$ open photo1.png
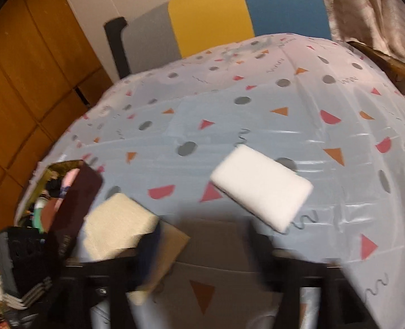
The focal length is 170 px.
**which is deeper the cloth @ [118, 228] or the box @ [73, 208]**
box

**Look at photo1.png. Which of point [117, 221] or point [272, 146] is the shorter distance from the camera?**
point [117, 221]

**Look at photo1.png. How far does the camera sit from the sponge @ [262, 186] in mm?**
158

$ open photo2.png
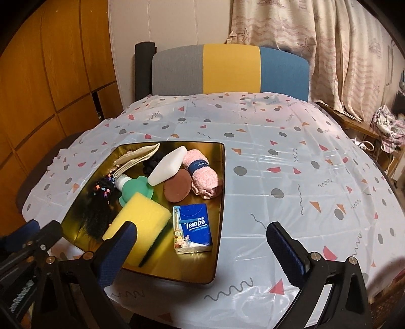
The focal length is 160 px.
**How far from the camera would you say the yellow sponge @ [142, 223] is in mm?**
207

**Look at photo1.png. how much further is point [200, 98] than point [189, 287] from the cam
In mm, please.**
219

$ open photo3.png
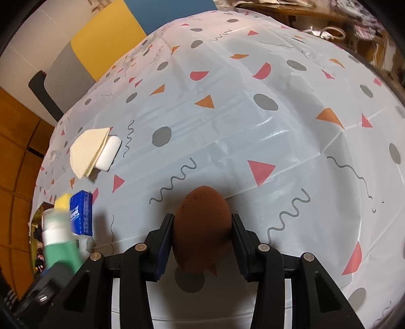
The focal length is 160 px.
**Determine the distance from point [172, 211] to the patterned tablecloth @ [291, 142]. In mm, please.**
139

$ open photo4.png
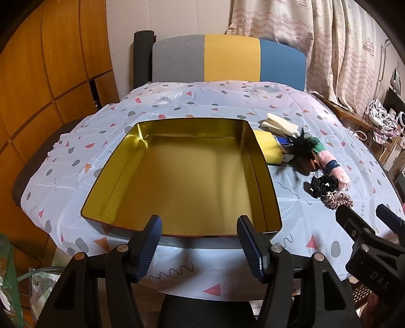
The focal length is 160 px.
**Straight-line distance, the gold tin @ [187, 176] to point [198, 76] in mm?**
902

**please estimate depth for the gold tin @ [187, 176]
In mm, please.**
290

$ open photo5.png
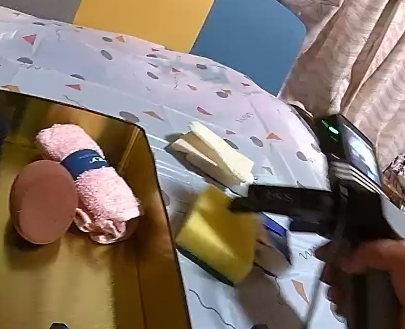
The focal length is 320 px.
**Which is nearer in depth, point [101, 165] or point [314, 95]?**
point [101, 165]

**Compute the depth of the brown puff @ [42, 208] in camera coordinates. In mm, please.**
186

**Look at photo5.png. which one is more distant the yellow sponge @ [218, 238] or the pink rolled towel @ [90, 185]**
yellow sponge

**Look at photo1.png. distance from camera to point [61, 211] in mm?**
180

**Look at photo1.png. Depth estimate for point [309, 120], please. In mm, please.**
214

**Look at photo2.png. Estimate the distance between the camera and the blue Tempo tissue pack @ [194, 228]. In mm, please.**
210

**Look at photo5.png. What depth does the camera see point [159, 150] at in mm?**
412

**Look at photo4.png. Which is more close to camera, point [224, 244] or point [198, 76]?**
point [224, 244]

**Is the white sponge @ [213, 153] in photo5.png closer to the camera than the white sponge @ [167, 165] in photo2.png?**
no

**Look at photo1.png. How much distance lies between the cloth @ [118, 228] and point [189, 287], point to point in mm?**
95

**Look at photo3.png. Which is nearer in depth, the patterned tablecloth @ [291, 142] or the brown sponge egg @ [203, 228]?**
brown sponge egg

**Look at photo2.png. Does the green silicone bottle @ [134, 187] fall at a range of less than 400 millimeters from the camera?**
yes

